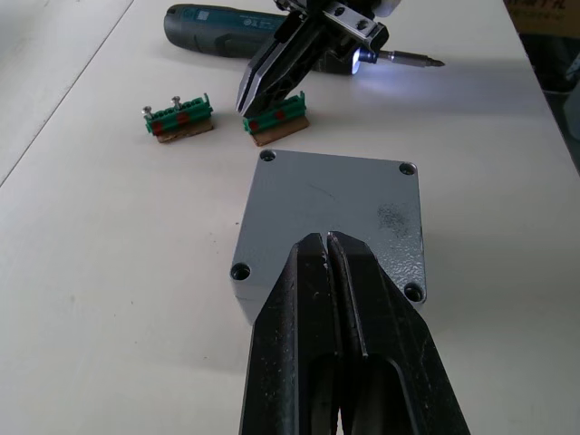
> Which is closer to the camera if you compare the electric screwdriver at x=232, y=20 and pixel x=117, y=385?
Pixel x=117, y=385
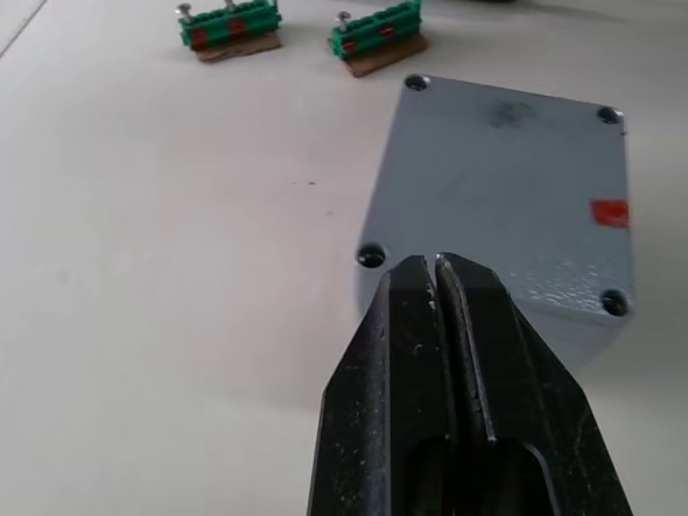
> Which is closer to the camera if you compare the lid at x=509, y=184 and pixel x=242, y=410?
The lid at x=509, y=184
